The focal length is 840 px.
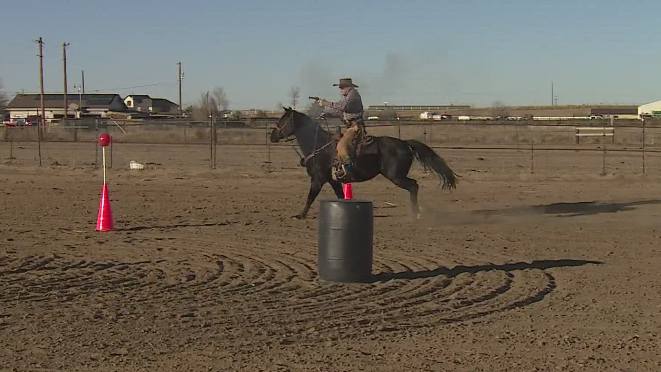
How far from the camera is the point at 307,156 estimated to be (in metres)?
15.1

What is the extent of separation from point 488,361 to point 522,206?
12029 mm

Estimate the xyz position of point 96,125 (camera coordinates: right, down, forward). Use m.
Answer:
(-9.91, -2.57, 35.41)

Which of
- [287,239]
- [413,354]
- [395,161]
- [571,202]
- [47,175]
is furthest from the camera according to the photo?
[47,175]

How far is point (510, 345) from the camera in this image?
662cm

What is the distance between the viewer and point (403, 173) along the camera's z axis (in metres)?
15.1

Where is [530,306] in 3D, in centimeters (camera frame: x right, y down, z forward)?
(191, 116, 806)

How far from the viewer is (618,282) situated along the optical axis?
367 inches

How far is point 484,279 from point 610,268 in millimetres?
1939

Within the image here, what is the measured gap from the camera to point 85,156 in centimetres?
3563

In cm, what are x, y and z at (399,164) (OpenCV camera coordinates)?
(122, -38, 1493)

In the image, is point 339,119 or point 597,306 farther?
point 339,119

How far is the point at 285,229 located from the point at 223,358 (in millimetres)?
7465

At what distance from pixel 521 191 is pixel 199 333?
52.0ft

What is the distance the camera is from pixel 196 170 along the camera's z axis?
26259 mm

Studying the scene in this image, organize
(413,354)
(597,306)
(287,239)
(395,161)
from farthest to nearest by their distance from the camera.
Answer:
(395,161) → (287,239) → (597,306) → (413,354)

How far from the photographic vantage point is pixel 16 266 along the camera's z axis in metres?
9.72

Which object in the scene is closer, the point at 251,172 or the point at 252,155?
the point at 251,172

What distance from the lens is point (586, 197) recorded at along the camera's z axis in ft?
65.3

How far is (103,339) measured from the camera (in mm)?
6595

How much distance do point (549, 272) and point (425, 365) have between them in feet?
14.4

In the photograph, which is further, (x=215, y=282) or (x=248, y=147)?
(x=248, y=147)

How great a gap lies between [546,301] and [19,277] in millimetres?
5587
